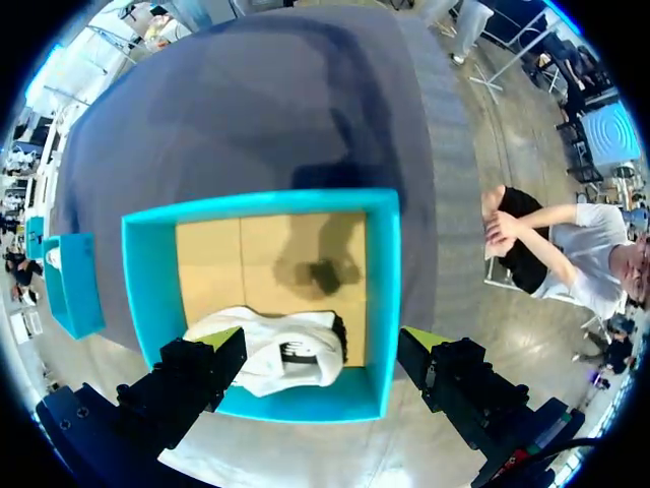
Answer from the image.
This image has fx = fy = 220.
is point (288, 390) behind point (364, 327) depth-wise
no
is point (370, 324) behind point (469, 118) depth-wise
no
Please verify whether the lens is less than 7 in from point (364, 372).
no
What distance separates point (199, 186) from the camera? No need to be exact.
around 13 in
If I'm looking through this camera, how far away is point (311, 387)? No need to be exact.
around 12 in
Roughly how far is point (199, 186) from point (364, 372) in the actual scene? No need to be exact.
around 18 in
